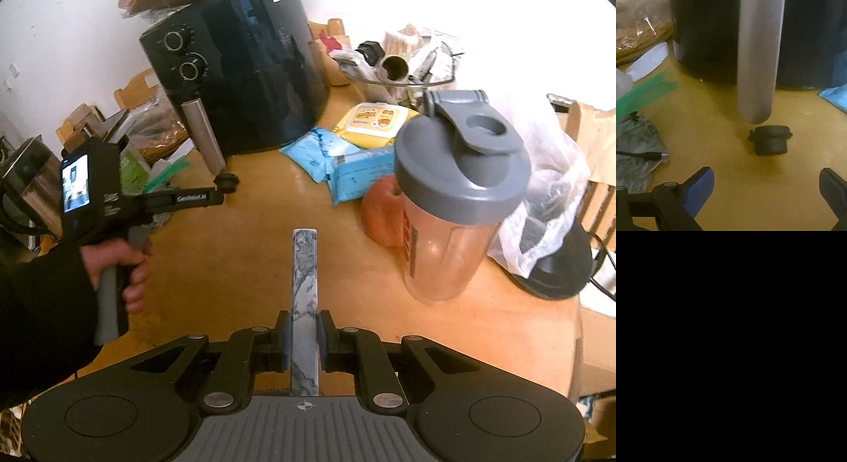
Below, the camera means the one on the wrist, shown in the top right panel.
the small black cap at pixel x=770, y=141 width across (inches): 1.3
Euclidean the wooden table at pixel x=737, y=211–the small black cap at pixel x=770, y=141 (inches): 2.6
